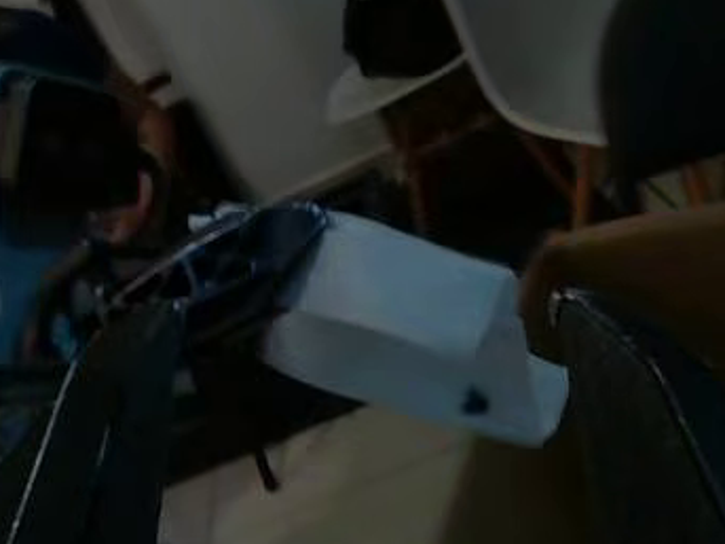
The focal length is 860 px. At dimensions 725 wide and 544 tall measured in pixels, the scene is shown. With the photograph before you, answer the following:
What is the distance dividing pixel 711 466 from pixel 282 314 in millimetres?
147

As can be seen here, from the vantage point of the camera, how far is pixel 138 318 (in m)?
0.10

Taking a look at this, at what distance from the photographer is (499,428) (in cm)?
22.4

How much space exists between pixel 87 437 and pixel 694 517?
54mm

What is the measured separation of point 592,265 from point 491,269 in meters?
0.39

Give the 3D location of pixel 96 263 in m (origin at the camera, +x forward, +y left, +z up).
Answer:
(0.244, 0.077, 0.003)

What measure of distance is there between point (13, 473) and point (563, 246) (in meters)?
0.53

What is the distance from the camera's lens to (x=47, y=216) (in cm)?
26.9

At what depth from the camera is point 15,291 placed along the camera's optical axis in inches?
10.11

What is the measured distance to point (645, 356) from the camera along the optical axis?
0.297 feet

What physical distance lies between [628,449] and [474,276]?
116 mm

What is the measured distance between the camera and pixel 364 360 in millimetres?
217

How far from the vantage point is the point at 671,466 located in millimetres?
81

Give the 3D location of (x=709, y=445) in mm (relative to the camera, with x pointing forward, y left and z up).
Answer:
(79, -30, -15)

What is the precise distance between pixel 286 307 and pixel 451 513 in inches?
9.33

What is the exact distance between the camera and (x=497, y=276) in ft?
0.68

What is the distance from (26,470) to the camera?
7.5 cm

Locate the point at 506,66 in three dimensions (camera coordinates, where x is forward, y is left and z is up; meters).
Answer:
(1.153, -0.194, 0.279)
